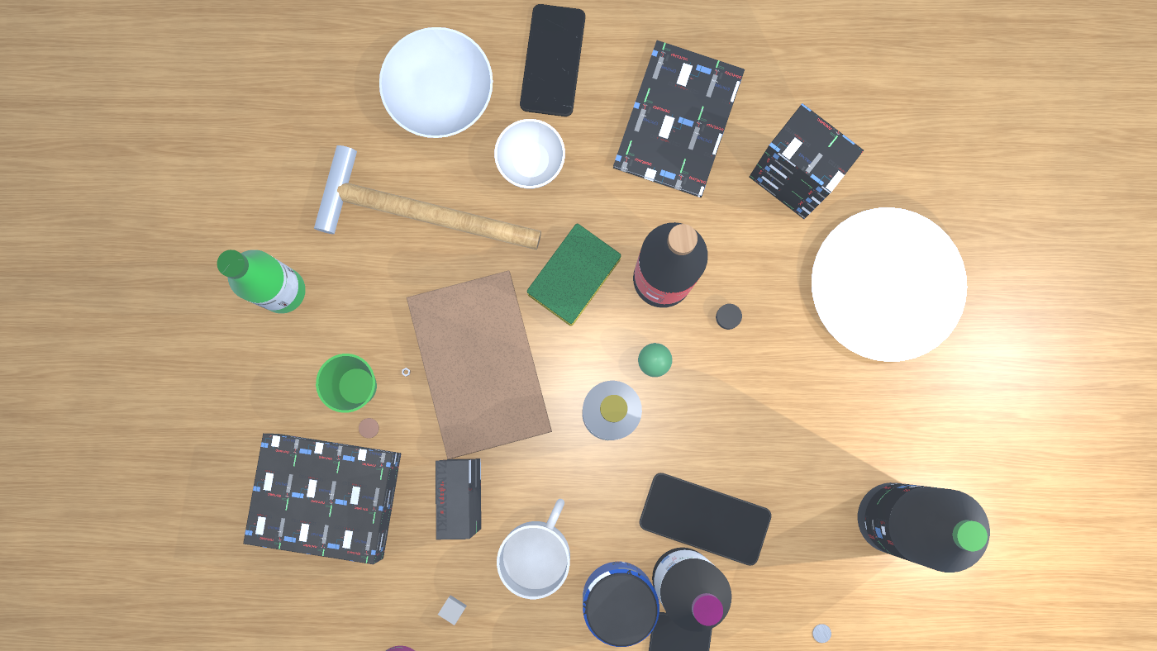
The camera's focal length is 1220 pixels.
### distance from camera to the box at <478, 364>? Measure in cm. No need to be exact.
152

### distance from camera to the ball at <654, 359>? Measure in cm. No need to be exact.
150

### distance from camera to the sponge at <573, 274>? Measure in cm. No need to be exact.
152

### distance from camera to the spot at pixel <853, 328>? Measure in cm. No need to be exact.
154

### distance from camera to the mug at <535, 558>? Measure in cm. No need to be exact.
152

